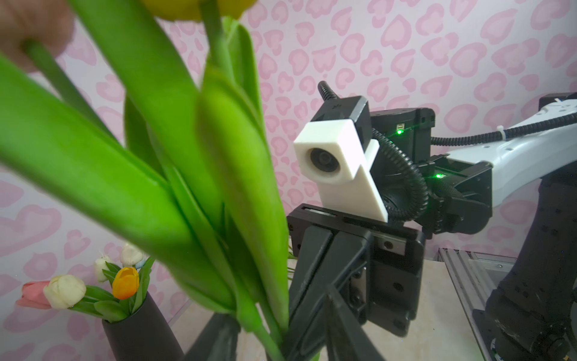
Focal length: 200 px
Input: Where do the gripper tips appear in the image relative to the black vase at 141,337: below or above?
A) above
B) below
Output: A) above
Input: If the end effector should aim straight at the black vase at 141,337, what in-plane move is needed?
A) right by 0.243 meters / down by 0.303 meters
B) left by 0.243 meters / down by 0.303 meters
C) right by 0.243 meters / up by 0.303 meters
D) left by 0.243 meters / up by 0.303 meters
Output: B) left by 0.243 meters / down by 0.303 meters
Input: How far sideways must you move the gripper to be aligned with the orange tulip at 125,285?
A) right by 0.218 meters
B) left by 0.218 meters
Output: B) left by 0.218 meters
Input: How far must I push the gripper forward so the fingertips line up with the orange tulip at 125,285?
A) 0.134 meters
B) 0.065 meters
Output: A) 0.134 meters
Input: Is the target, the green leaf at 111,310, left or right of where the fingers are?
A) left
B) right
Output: A) left
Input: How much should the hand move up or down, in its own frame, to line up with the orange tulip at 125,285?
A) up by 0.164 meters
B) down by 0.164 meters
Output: B) down by 0.164 meters
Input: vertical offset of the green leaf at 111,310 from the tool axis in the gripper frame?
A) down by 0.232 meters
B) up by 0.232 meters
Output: A) down by 0.232 meters
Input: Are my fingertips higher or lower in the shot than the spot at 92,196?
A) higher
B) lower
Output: B) lower
